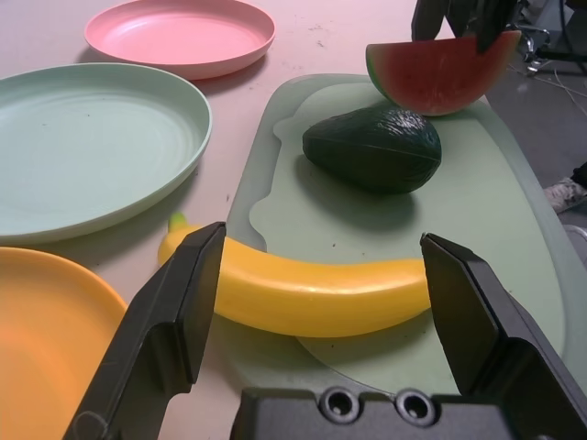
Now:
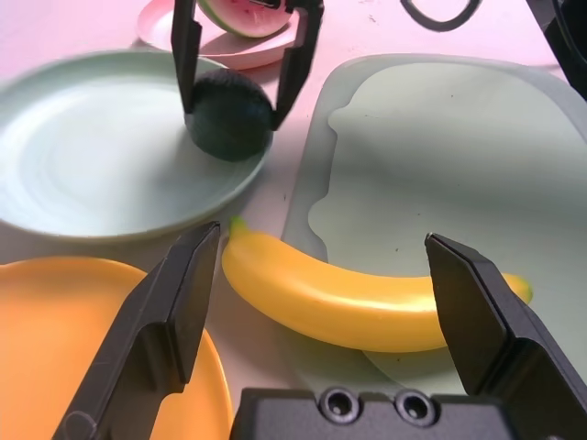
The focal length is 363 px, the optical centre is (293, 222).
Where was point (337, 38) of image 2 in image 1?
[285, 58]
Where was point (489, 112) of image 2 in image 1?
hidden
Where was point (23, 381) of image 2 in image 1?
out of view
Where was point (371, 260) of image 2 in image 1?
[309, 254]
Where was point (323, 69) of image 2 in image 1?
[270, 85]
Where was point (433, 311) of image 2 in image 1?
[362, 292]
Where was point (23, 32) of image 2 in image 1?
out of view
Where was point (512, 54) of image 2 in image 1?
hidden
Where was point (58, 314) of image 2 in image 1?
out of view
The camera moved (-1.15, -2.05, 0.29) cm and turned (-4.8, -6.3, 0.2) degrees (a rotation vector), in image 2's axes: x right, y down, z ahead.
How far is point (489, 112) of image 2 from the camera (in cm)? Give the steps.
In image 1: hidden, so can't triangulate
Depth by eye ≈ 28.4 cm
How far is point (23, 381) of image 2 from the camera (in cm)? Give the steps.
In image 1: out of view, so can't triangulate
Depth by eye ≈ 16.9 cm
